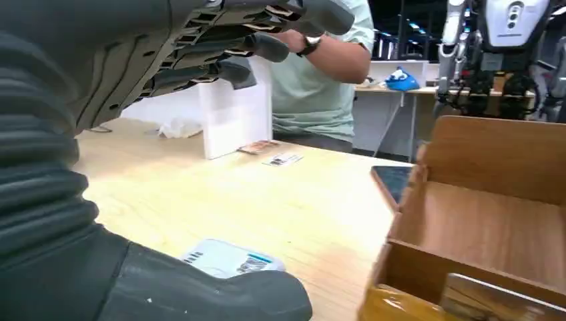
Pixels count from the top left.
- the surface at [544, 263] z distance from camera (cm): 18.4
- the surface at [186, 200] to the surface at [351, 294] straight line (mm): 251
